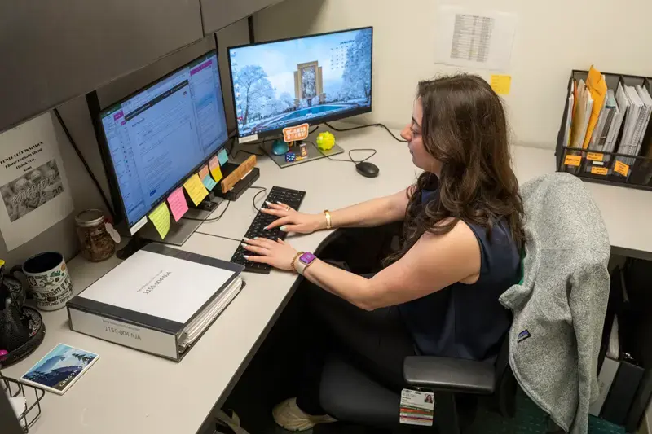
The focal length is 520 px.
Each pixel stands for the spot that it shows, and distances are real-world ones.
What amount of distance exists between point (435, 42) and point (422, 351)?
1263 millimetres

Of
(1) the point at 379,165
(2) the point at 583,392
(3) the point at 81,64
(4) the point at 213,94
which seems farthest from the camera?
(1) the point at 379,165

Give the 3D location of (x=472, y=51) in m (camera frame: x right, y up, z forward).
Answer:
(0.58, 0.65, 2.06)

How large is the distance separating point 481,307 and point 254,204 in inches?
30.8

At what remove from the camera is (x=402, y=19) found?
2.10 metres

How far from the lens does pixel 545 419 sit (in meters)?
1.83

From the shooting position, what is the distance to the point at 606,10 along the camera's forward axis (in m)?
1.85

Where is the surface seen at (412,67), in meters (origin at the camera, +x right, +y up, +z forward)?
(0.36, 0.62, 2.17)

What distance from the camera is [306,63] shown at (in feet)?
6.24

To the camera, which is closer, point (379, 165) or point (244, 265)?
point (244, 265)

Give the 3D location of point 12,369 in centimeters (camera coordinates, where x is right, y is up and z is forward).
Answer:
(-66, -32, 111)

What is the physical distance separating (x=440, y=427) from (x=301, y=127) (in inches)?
45.6

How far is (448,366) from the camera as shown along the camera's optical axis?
3.88 feet

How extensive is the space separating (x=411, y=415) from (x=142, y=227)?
89 centimetres

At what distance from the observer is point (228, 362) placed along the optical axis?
3.67 ft

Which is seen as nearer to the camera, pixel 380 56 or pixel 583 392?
pixel 583 392

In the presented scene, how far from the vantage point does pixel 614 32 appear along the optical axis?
6.16 ft

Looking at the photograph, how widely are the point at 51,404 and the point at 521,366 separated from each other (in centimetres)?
96

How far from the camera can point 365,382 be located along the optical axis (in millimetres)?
1404

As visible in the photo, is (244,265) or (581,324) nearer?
(581,324)

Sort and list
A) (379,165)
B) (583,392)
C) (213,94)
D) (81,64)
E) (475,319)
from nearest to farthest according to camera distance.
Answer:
(81,64)
(583,392)
(475,319)
(213,94)
(379,165)

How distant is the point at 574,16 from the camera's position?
6.21ft

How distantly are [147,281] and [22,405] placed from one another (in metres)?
0.38
